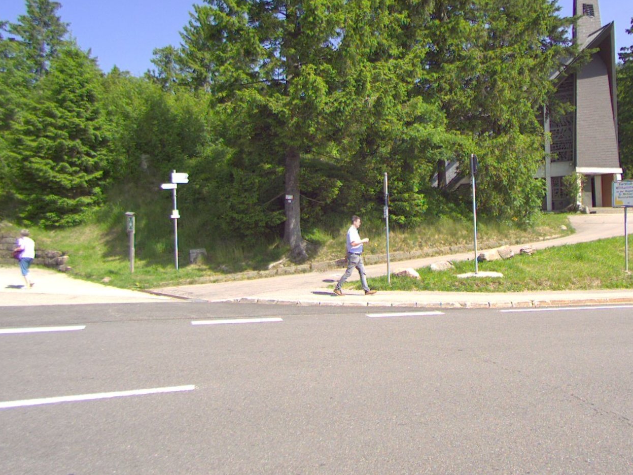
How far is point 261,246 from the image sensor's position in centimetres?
1785

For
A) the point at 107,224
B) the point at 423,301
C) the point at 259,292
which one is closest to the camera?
the point at 423,301

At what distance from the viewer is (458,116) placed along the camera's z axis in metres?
20.3

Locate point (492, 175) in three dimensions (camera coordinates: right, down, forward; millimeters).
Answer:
(7277, -2438, 20014)

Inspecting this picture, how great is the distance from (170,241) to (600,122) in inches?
1258

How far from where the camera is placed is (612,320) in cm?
802

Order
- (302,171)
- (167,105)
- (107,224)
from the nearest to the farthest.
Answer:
(302,171) → (107,224) → (167,105)

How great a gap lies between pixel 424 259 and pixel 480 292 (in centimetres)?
512

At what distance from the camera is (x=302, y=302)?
10324 millimetres

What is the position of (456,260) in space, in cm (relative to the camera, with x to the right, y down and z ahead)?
(410, 63, 1428)

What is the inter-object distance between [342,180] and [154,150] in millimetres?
11619

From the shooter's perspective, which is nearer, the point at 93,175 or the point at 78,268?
the point at 78,268

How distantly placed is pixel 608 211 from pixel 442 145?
57.5 ft

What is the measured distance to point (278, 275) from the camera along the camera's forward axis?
15742mm

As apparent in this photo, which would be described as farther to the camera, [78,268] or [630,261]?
[78,268]

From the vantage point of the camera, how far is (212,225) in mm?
20403

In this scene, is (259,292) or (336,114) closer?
(259,292)

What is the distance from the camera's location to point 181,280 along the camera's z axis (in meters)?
15.8

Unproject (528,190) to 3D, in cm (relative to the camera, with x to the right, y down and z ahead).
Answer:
(951, -202, 2161)

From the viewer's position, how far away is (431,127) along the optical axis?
679 inches

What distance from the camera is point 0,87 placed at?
26.7m

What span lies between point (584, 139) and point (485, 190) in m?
19.8

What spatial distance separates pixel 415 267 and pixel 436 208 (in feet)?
24.8
